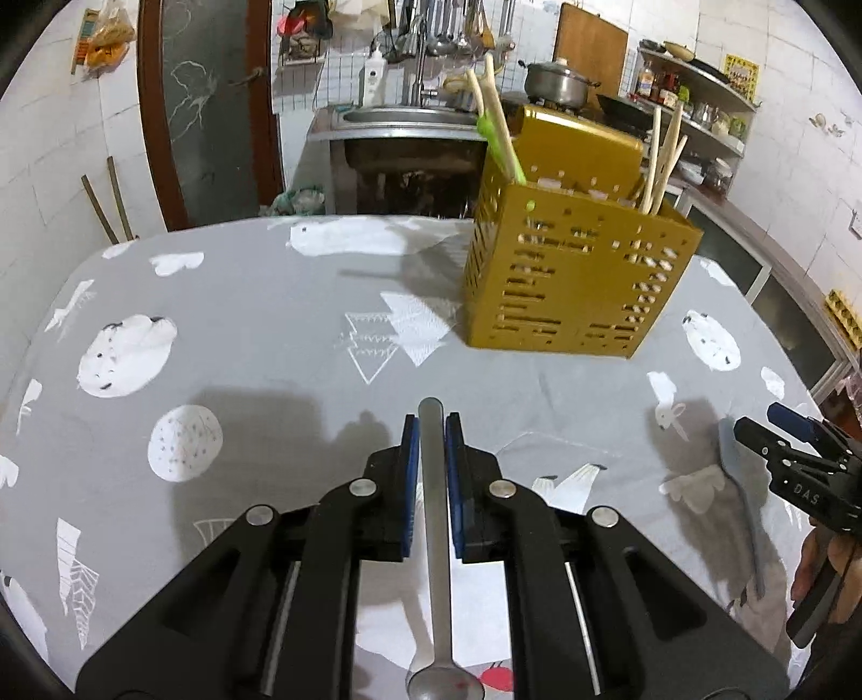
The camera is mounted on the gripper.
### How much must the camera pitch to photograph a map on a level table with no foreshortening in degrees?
40

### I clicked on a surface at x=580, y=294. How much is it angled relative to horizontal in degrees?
88

